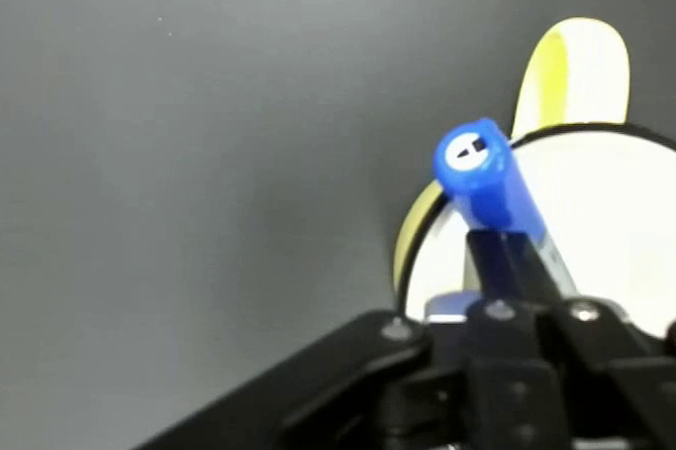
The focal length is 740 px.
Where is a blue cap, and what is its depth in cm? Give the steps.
Position in the image: (475, 169)
Opposite edges: (454, 204), (521, 175)
Apparent size = √((521 - 454)² + (204 - 175)²) = 73 px
Real size ≈ 1.6 cm
Distance = focal length × real size / apparent size = 740 × 1.6 / 73 = 16.2 cm
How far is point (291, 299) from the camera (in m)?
0.27
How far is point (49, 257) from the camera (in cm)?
26.6
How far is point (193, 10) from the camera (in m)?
0.27
